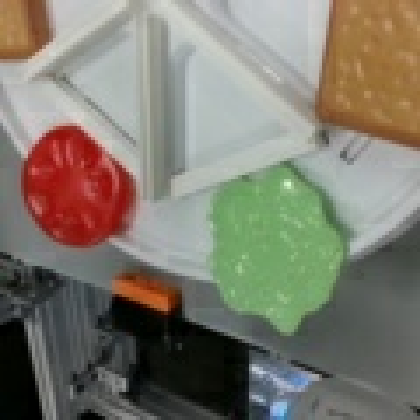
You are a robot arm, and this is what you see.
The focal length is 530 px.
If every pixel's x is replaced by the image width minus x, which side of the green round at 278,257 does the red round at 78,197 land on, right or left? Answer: Right
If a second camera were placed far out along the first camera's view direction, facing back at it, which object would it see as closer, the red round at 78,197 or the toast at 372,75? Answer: The red round
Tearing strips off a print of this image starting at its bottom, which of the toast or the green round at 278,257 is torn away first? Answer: The green round
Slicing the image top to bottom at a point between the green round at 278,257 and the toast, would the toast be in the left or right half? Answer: Right
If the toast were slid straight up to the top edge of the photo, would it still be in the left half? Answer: No
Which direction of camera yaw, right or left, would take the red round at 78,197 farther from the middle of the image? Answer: Right
